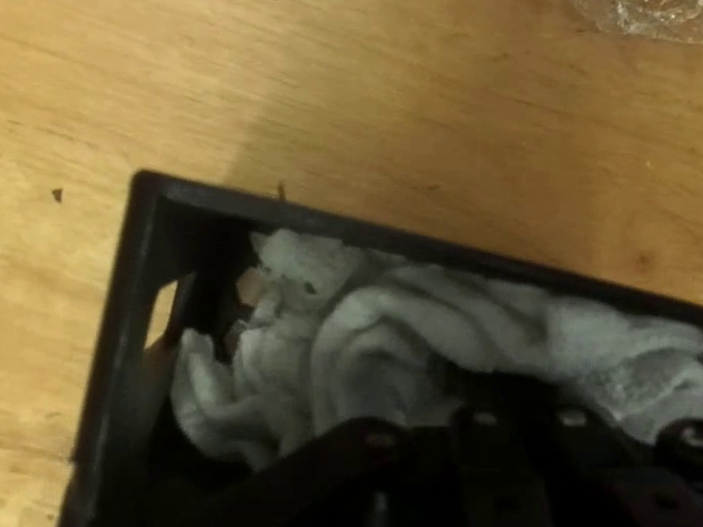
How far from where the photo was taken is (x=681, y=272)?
0.27 metres

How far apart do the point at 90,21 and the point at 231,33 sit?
0.04 metres

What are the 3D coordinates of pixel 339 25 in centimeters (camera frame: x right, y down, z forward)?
(-0.4, -7.8, 25.1)

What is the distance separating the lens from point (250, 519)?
0.10 metres

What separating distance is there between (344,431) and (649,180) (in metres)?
0.19

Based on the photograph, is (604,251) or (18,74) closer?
(18,74)

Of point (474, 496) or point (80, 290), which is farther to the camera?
point (80, 290)

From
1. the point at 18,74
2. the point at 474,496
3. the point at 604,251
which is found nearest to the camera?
the point at 474,496

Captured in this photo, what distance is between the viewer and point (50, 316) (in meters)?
0.25

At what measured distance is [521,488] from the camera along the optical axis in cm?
9.9

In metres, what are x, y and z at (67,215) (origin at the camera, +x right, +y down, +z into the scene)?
(-0.093, -0.016, 0.248)

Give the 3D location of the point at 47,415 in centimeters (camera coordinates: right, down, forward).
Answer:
(-10.2, 5.1, 25.1)

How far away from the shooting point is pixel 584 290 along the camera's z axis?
0.510ft

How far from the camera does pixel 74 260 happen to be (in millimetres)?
249

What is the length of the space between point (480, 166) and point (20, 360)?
0.17 m

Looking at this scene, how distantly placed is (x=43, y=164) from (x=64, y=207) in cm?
1.5

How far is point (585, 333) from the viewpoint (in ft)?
0.52

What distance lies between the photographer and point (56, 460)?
0.829ft

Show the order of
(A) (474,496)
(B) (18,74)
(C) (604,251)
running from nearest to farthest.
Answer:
(A) (474,496) < (B) (18,74) < (C) (604,251)

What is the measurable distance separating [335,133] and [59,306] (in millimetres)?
108

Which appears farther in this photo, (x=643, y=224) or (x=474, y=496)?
(x=643, y=224)

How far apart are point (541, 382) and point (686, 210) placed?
150 mm

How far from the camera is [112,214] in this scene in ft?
0.82
